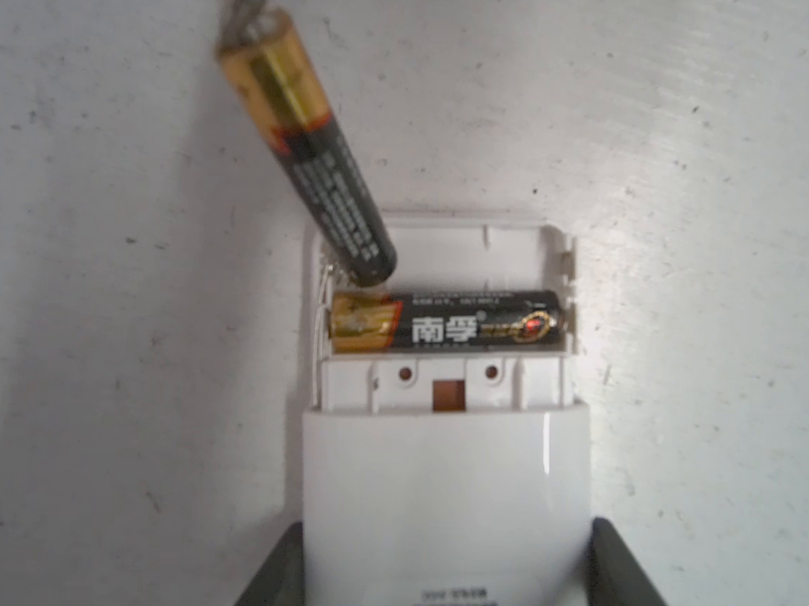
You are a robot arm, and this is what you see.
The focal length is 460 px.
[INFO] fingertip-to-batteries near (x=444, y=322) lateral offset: Right by 0.3 cm.
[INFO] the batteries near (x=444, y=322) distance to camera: 8.5 cm.
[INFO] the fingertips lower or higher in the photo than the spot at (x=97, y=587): Higher.
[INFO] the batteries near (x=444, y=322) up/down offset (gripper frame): Up by 4.3 cm.
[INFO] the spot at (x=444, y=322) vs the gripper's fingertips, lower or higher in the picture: Higher.
